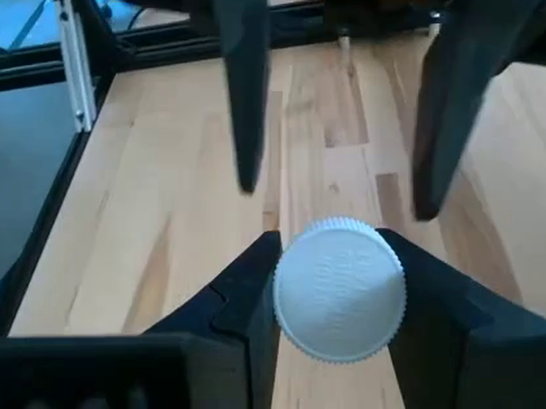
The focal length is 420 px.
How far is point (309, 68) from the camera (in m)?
0.497
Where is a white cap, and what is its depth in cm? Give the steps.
Position in the image: (338, 291)
Edge pixels: (332, 218), (346, 362)
Apparent size = √((346 - 332)² + (362 - 218)²) = 145 px
Actual size ≈ 2.7 cm
Distance = focal length × actual size / apparent size = 420 × 2.7 / 145 = 7.8 cm
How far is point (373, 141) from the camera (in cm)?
41.0
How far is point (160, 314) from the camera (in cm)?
33.2
